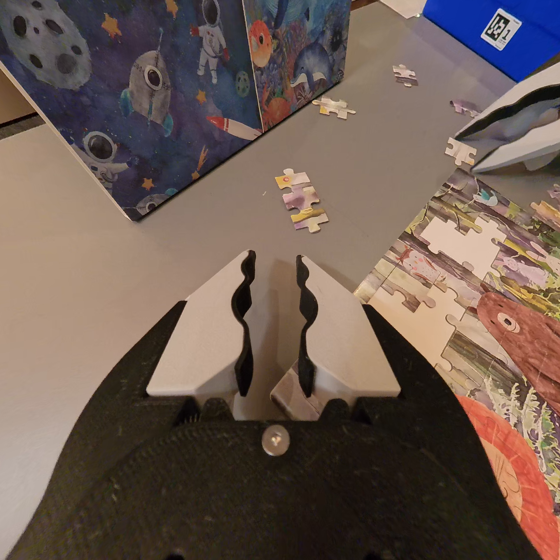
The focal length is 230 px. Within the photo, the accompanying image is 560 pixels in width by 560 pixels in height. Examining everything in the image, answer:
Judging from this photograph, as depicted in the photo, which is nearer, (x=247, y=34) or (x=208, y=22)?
(x=208, y=22)

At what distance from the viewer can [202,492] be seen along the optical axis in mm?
43

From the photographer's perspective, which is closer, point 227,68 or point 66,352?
point 66,352

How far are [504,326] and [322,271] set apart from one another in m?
0.176

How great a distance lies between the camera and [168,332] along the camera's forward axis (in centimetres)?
8.1

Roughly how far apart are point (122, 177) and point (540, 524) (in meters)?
0.333

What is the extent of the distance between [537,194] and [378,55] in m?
0.273

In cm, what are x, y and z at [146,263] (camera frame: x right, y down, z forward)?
(-9.6, -1.2, 16.9)

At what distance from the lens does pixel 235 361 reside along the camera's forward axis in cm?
7.1

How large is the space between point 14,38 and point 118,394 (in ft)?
0.510

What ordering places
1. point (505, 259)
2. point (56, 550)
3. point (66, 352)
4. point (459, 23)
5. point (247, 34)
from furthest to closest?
1. point (459, 23)
2. point (505, 259)
3. point (247, 34)
4. point (66, 352)
5. point (56, 550)

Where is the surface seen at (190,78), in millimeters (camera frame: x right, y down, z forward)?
(-61, -138, 161)

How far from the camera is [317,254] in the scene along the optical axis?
191 mm

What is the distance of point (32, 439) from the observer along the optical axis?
0.404 ft

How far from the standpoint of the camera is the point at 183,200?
0.194m

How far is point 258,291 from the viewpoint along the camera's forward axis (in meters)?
0.172

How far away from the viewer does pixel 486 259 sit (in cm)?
21.0
